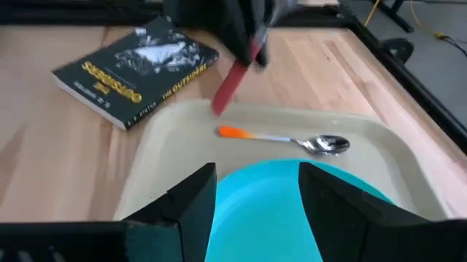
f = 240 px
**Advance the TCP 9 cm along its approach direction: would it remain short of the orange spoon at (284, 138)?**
yep

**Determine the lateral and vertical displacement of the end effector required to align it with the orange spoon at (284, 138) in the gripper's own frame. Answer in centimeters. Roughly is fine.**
right by 5 cm; down by 7 cm

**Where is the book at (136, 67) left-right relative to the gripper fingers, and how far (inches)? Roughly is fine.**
left by 7 in

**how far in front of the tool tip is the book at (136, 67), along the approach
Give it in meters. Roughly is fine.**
0.27 m

